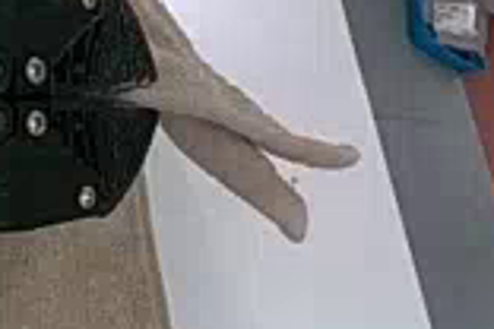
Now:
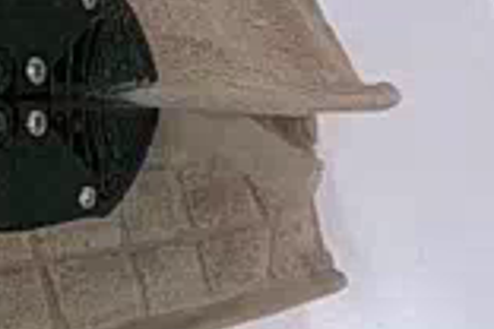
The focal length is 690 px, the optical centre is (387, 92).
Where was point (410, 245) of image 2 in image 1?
out of view
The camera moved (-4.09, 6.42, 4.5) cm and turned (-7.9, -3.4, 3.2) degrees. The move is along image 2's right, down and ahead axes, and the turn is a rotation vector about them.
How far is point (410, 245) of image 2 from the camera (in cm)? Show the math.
In image 1: out of view, so can't triangulate
Depth ≈ 36.0 cm
